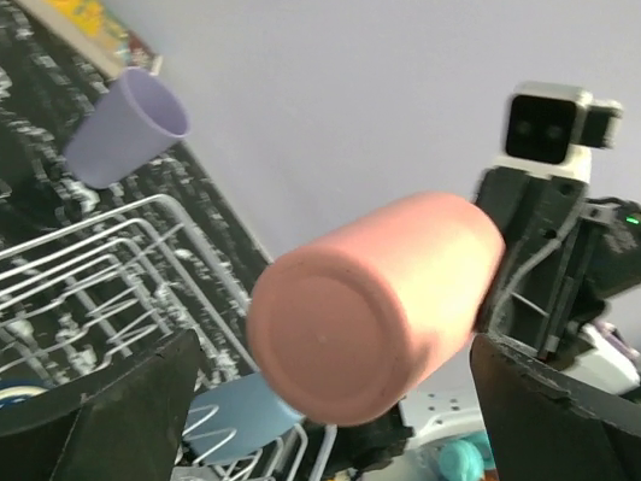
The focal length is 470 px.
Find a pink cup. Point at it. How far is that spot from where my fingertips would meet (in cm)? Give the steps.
Where the fingertips would meet: at (335, 340), depth ≈ 14.9 cm
Pink cup: at (359, 311), depth ≈ 14.7 cm
Forward = object depth − fingertip depth = 14.7 − 14.9 = -0.2 cm
Right of the fingertips ≈ 0.8 cm
Down from the fingertips ≈ -0.9 cm
Distance = √(forward² + right² + down²) = √((-0.2)² + 0.8² + (-0.9)²) = 1.2 cm
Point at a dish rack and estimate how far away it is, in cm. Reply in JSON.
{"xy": [63, 304], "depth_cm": 44.1}
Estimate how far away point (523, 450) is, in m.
0.11
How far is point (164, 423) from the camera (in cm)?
11.8
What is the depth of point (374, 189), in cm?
80.1
